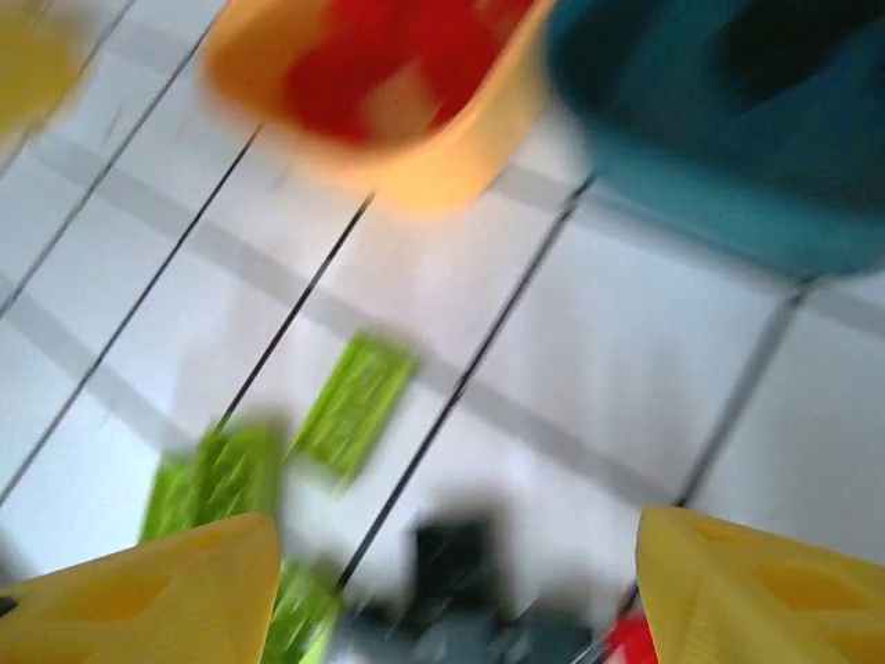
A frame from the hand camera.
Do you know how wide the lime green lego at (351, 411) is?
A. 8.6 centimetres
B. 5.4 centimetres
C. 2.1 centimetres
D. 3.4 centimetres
D. 3.4 centimetres
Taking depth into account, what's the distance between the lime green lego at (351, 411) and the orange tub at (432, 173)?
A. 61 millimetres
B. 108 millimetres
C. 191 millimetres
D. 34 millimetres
B. 108 millimetres
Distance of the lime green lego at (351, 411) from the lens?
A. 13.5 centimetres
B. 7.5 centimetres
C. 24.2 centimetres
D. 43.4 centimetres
C. 24.2 centimetres
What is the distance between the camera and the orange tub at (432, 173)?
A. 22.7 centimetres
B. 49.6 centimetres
A. 22.7 centimetres
